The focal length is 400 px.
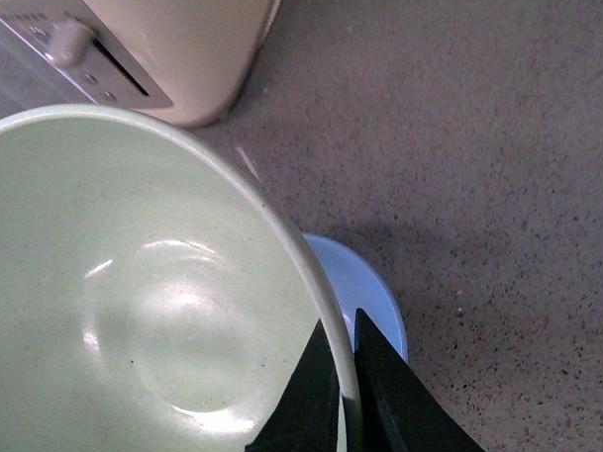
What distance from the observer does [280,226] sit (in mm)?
77

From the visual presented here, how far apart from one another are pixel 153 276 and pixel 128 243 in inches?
0.58

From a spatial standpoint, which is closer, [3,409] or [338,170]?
[3,409]

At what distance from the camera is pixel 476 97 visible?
0.962 ft

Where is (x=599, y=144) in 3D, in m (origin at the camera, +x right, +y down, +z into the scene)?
(0.193, -0.053, 0.255)

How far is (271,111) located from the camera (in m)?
0.35

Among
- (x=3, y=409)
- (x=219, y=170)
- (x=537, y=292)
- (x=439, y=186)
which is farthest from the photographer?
(x=439, y=186)

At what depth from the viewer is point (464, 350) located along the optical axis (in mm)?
233

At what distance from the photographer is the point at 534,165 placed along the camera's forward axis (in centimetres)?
26.2

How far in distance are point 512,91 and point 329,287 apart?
278 mm

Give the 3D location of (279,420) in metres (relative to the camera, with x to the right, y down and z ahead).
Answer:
(-0.004, 0.032, 0.063)

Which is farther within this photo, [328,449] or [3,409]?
[3,409]

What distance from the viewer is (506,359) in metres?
0.23

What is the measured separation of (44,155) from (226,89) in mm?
238

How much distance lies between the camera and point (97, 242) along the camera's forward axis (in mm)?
139

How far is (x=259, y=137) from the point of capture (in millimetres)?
339

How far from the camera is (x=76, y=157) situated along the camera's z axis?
0.11 metres

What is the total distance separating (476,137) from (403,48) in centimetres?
10.6

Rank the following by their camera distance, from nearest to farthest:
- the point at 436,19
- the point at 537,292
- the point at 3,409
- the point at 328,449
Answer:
the point at 328,449, the point at 3,409, the point at 537,292, the point at 436,19

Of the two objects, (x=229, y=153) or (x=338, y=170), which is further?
(x=229, y=153)

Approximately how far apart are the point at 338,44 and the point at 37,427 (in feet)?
1.12

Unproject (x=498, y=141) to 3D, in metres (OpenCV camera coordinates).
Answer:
(0.137, -0.059, 0.275)

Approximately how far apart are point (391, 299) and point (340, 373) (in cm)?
13.0
